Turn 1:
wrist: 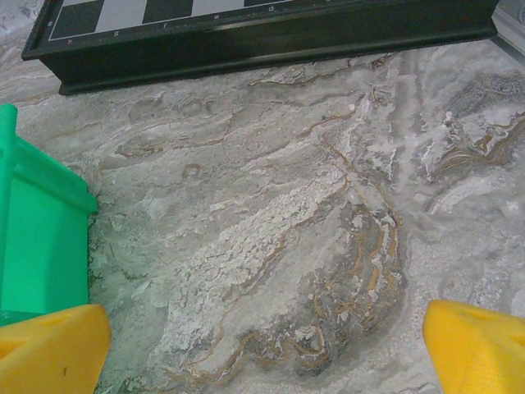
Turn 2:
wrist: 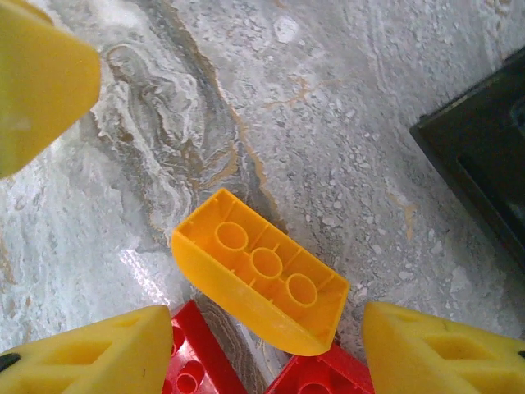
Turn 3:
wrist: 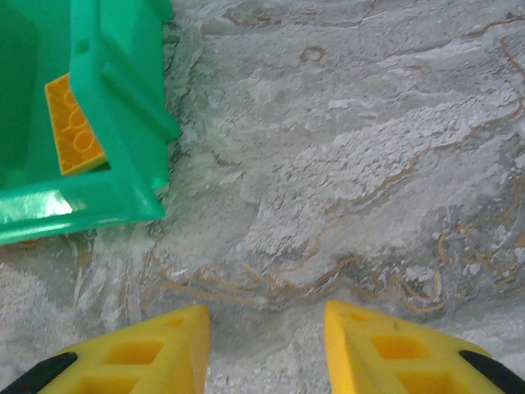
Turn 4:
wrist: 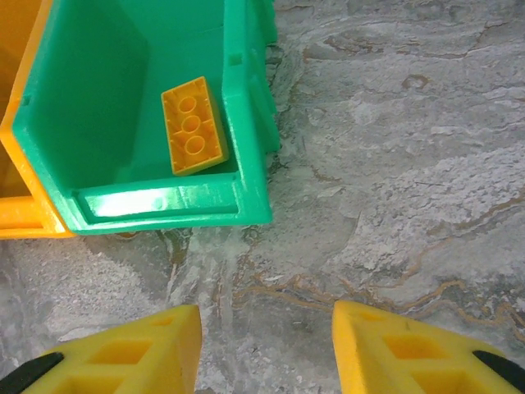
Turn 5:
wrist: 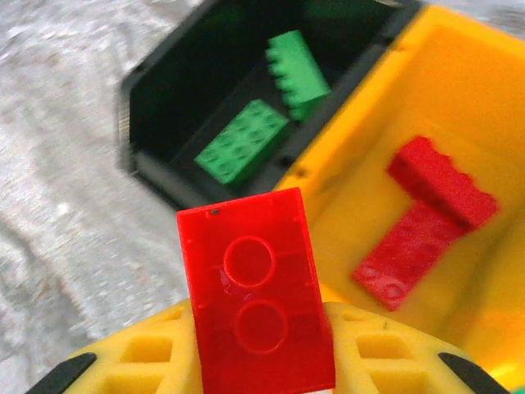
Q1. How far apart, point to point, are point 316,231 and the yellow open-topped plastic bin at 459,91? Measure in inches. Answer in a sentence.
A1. The distance separating point 316,231 and the yellow open-topped plastic bin at 459,91 is roughly 4.9 inches.

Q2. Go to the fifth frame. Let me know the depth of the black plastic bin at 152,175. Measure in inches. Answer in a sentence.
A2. The z-distance from the camera to the black plastic bin at 152,175 is 8.5 inches.

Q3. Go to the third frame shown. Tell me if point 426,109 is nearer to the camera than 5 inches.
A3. No

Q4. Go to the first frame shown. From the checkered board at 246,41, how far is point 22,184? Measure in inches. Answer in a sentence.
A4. The segment joining the checkered board at 246,41 and point 22,184 has a length of 6.9 inches.

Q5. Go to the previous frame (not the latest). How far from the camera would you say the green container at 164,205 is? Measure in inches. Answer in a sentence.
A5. The depth of the green container at 164,205 is 6.6 inches.

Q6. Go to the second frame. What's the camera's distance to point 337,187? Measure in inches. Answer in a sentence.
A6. Point 337,187 lies at roughly 5.3 inches from the camera.

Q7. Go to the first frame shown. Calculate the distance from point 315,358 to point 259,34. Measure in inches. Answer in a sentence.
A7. In the real scene, point 315,358 and point 259,34 are separated by 8.6 inches, point to point.

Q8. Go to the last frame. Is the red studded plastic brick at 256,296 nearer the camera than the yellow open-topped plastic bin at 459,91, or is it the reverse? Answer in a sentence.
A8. Between the red studded plastic brick at 256,296 and the yellow open-topped plastic bin at 459,91, the one closer to the camera is the red studded plastic brick.

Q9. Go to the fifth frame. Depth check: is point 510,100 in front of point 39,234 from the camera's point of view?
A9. Yes

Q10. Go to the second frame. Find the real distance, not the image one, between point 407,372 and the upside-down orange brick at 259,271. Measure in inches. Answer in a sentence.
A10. Measured in 3D, the distance from point 407,372 to the upside-down orange brick at 259,271 is 2.4 inches.

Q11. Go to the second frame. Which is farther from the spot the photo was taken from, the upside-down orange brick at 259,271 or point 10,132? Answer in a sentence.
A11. Of the upside-down orange brick at 259,271 and point 10,132, the camera is farther from the upside-down orange brick at 259,271.

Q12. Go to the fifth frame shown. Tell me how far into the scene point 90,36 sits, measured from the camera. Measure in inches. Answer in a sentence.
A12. Along the camera's viewing axis, point 90,36 is 12.8 inches out.

